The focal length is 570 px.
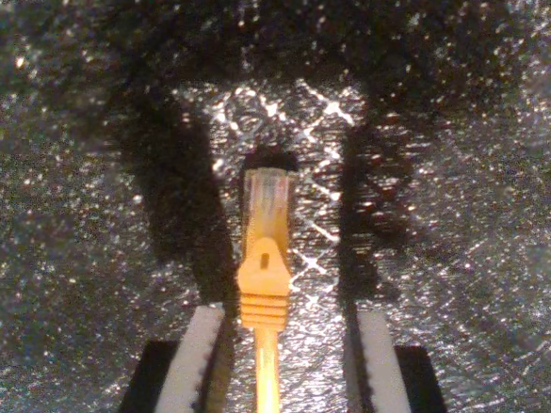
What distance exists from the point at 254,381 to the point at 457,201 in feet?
0.261

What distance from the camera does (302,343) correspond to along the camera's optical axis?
0.160m

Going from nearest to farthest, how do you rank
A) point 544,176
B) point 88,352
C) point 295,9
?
point 295,9 → point 544,176 → point 88,352

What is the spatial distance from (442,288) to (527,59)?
0.062 meters

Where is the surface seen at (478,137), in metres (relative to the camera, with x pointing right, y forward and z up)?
(0.044, 0.125, 0.015)

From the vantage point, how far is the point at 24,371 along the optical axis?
6.47 inches

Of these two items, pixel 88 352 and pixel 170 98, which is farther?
pixel 88 352

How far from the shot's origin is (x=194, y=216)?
13.6 centimetres

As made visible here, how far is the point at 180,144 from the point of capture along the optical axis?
0.411 feet

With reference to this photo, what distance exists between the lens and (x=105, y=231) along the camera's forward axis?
5.43 inches

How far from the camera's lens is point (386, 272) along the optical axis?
0.146 meters

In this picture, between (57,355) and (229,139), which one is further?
(57,355)

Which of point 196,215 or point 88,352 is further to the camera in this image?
point 88,352

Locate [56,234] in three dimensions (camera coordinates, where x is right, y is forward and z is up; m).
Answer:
(-0.052, 0.138, -0.007)

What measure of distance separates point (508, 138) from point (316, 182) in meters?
0.043

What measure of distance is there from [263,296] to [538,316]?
0.079m

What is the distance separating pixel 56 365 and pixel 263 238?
3.20 inches

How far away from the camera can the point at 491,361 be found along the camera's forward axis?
0.164m

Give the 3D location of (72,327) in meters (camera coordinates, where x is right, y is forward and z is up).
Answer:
(-0.054, 0.155, -0.032)

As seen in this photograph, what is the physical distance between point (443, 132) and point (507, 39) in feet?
0.074

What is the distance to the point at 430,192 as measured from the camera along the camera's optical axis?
132mm

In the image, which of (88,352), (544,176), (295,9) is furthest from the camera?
(88,352)

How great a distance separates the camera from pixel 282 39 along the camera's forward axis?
0.112m
